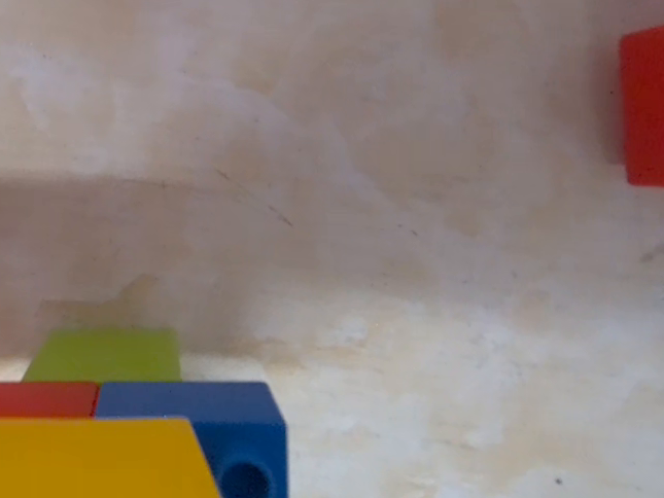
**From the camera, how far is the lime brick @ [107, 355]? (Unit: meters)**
Approx. 0.153 meters

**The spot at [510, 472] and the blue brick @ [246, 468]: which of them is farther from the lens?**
The spot at [510, 472]

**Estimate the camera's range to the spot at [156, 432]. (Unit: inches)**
Approx. 4.0 inches

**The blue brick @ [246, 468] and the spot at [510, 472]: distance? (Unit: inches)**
Approx. 3.7 inches

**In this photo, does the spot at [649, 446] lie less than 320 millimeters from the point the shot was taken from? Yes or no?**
Yes

